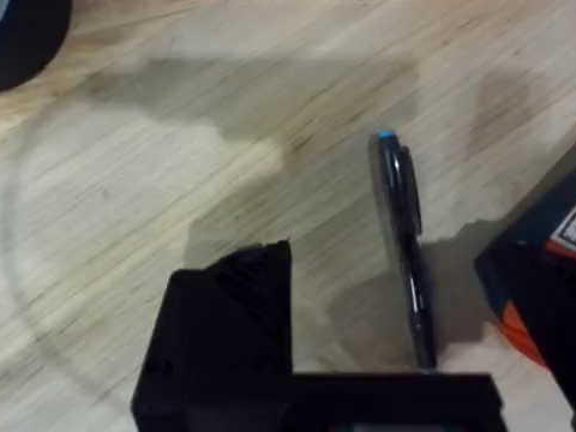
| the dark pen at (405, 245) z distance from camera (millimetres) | 226 |
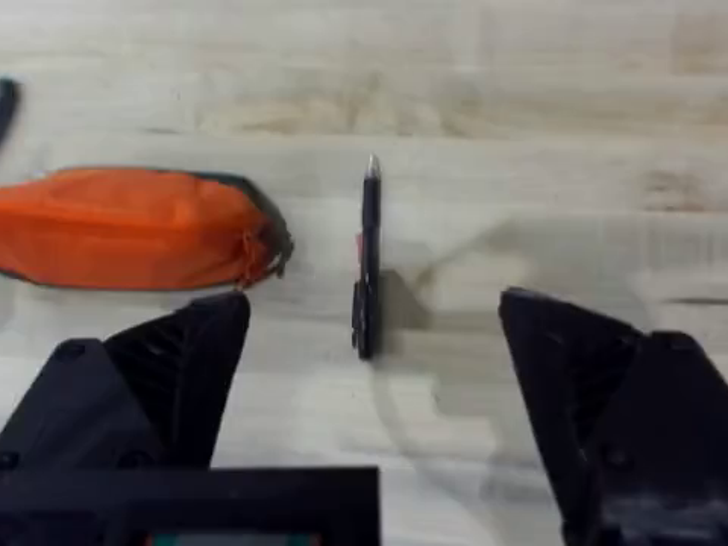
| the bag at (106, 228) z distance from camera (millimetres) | 330 |
